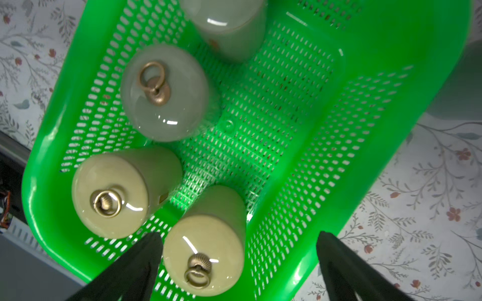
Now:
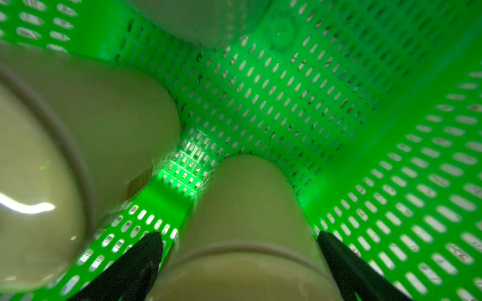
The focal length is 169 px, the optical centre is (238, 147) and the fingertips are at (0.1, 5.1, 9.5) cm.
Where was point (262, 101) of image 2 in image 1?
[224, 155]
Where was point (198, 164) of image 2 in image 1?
[192, 192]
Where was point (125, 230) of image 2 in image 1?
[149, 227]
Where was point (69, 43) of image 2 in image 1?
[131, 143]
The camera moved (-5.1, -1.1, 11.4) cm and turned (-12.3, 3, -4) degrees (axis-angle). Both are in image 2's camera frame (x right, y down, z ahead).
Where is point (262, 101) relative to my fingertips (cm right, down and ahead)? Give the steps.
Same point in image 1: (224, 155)
Lens distortion: small
Corrected for the turn = (224, 155) rotated by (12.3, -3, 4) degrees = (216, 117)
Shift in x = 216 - 262 = -46 px
Pixels from centre = 216 - 238 = -22 px
Depth = (focal length * move right - pixels from centre * move ahead) / shift = (169 * (-5.1) - (-22) * 11.4) / (-46) = (-861.9 - (-250.8)) / (-46) = -611.1 / (-46) = 13.3 cm
Right of the camera ~ 1.9 cm
Down from the camera ~ -3.4 cm
Offset = (right, down, depth) - fingertips = (1.9, -3.4, 13.3) - (0.1, 5.1, 9.5) = (1.8, -8.5, 3.8) cm
Between the fingers? no
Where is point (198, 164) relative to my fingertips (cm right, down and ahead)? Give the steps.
Same point in image 1: (192, 192)
Lens distortion: small, but non-square pixels can throw off triangulation
Depth ~ 14.0 cm
Right of the camera = (x - centre x) * depth / focal length = (198 - 238) * 14.0 / 169 = -3.3 cm
Down from the camera = (y - centre y) * depth / focal length = (164 - 147) * 14.0 / 169 = 1.4 cm
Offset = (right, down, depth) - fingertips = (-3.3, 1.4, 14.0) - (0.1, 5.1, 9.5) = (-3.4, -3.7, 4.5) cm
Between the fingers? no
